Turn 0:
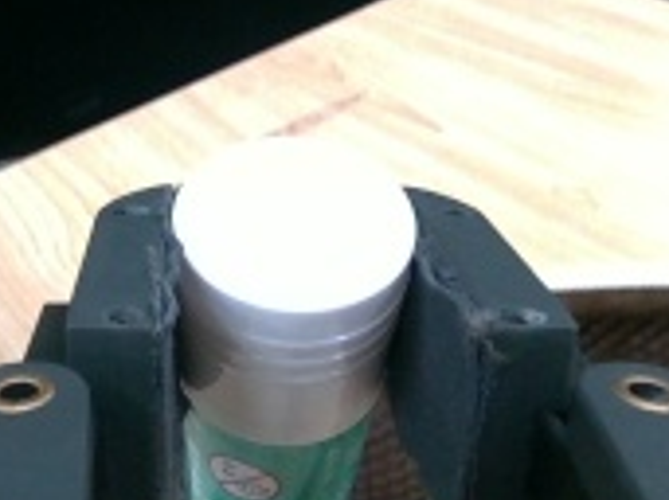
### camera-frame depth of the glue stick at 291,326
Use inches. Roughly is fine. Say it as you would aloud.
three inches

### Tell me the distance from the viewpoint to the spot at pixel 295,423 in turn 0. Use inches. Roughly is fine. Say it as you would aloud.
four inches

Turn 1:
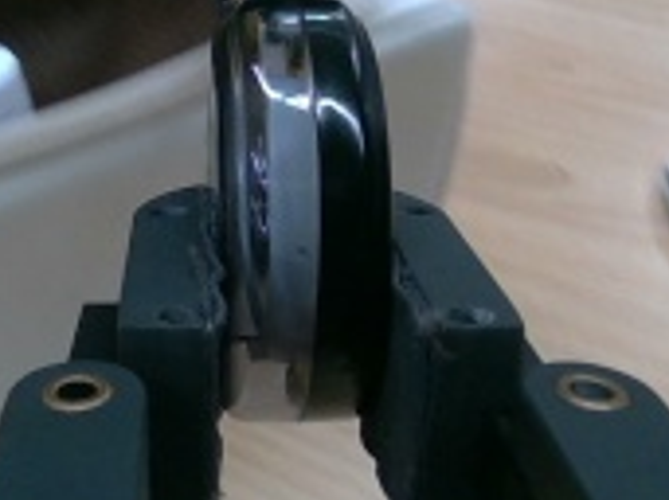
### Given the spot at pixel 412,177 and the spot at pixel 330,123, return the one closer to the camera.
the spot at pixel 330,123

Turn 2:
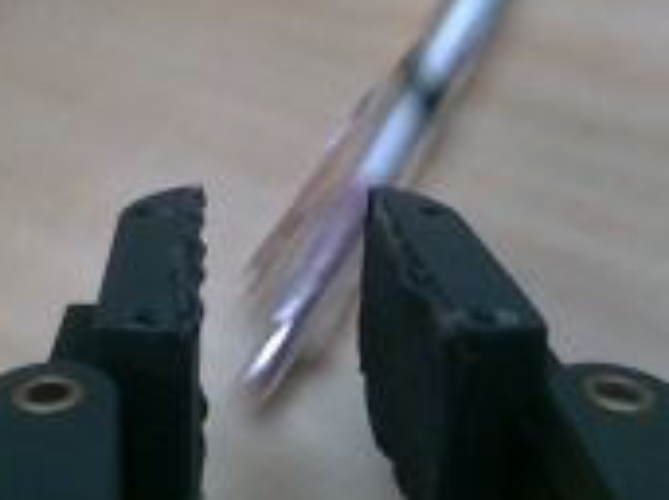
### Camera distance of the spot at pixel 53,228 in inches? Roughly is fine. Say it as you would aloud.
six inches

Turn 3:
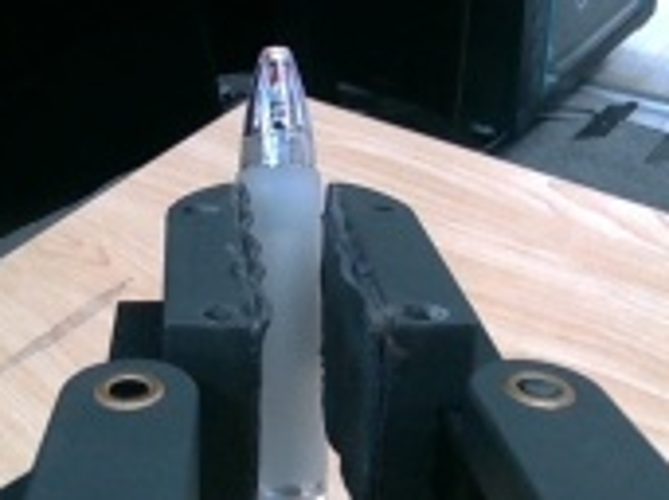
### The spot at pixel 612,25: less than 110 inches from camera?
yes

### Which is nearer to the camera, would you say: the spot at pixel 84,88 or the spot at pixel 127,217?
the spot at pixel 127,217

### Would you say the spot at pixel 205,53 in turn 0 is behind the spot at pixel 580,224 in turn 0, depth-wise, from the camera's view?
yes

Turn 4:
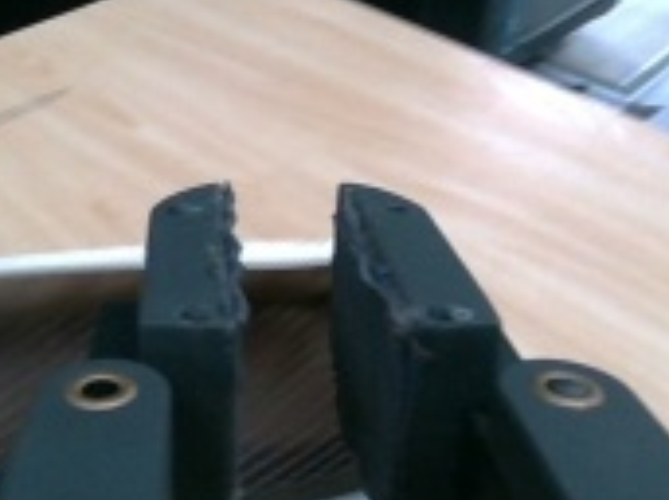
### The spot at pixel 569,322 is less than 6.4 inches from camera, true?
no

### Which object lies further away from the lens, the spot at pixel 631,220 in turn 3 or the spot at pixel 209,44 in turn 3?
the spot at pixel 209,44 in turn 3

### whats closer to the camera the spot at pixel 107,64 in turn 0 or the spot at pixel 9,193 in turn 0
the spot at pixel 9,193 in turn 0

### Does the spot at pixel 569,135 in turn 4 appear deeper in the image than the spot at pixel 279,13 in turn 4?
no

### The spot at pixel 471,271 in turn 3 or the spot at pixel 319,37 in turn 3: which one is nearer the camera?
the spot at pixel 471,271 in turn 3

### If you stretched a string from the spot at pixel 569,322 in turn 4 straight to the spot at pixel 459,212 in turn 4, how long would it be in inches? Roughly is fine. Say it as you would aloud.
three inches

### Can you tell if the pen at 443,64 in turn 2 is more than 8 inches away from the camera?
no

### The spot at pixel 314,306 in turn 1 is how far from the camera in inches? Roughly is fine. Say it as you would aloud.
three inches

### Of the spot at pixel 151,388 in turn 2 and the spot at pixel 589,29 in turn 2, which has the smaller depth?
the spot at pixel 151,388 in turn 2

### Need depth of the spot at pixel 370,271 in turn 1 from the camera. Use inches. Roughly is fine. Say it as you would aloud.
three inches

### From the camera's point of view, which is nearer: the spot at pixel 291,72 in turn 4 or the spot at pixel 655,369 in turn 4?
the spot at pixel 655,369 in turn 4

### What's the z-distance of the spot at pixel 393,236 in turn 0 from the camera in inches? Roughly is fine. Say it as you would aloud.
four inches

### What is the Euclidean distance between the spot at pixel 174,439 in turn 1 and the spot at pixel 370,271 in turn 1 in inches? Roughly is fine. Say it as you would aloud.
one inch

